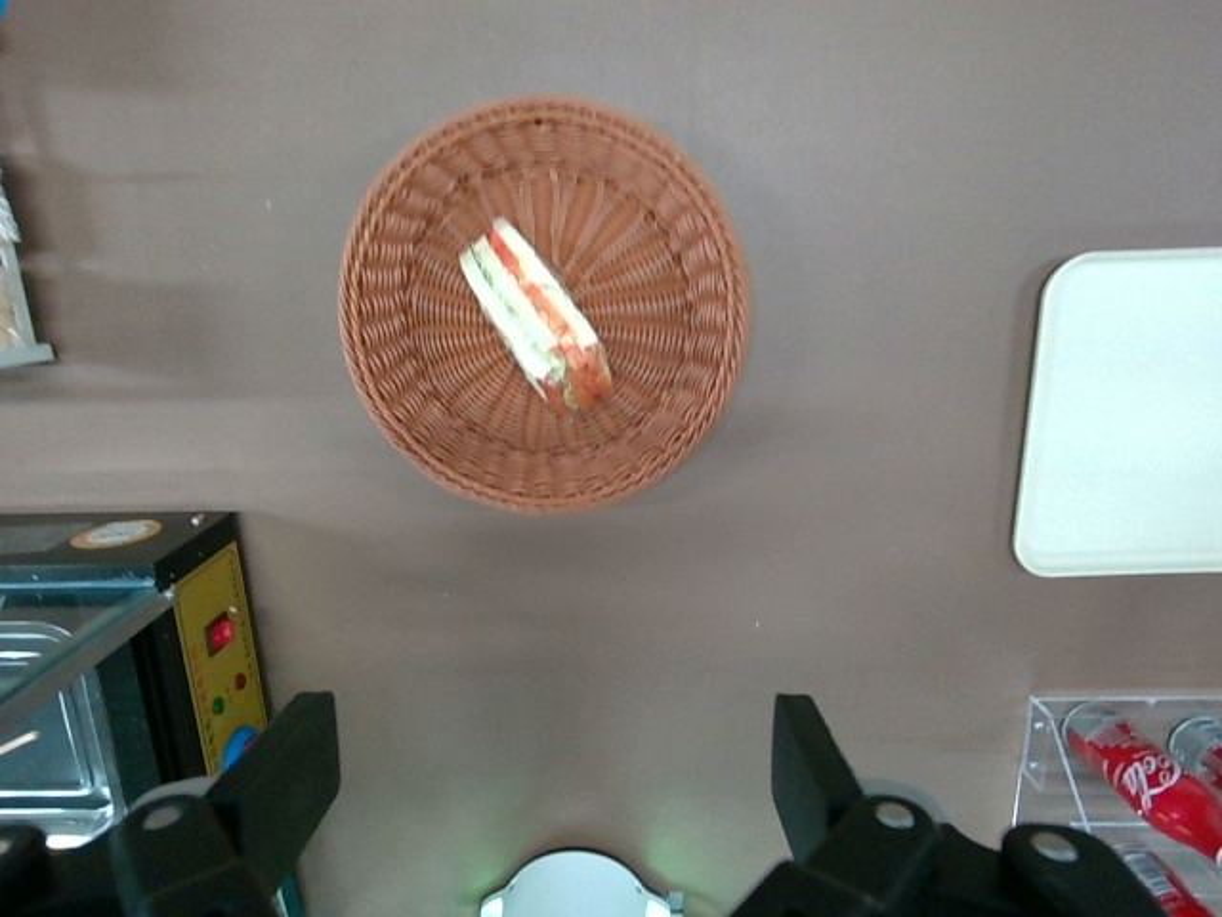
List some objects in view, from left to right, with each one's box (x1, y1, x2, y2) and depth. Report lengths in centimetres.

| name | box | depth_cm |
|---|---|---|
| brown wicker basket | [340, 97, 748, 512] | 55.7 |
| wrapped sandwich | [460, 218, 613, 411] | 46.4 |
| white rectangular tray | [1014, 248, 1222, 577] | 60.6 |
| clear plastic bin | [1014, 695, 1222, 915] | 69.2 |
| red soda bottle | [1064, 703, 1222, 865] | 59.5 |

